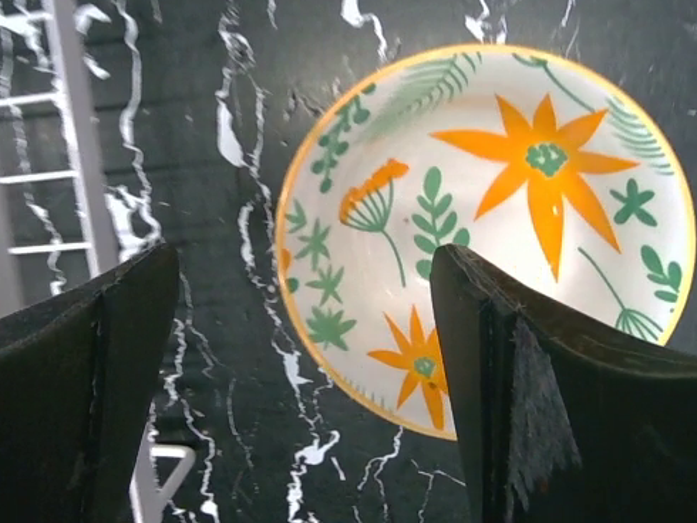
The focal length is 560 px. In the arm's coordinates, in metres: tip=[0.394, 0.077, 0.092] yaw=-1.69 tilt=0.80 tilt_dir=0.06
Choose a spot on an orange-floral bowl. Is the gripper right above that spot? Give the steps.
Orange-floral bowl: pixel (502, 151)
Spot straight below the gripper: (328, 231)
Error right in the picture: about 0.059 m
Error up in the picture: about 0.027 m
Picture right, in the arm's axes = (cos(yaw), sin(yaw)) = (cos(-1.69), sin(-1.69)) = (-0.119, -0.993)
Picture up, in the arm's axes = (-sin(yaw), cos(yaw)) = (0.993, -0.119)
Move = error right * picture right + error up * picture up = 0.059 * (-0.119, -0.993) + 0.027 * (0.993, -0.119) = (0.020, -0.062) m
New position = tip + move = (0.394, 0.077) + (0.020, -0.062) = (0.414, 0.015) m
Distance to move = sqrt(0.020^2 + (-0.062)^2) = 0.065 m
Lined up (within 0.02 m)? 0.065 >= 0.02, so no
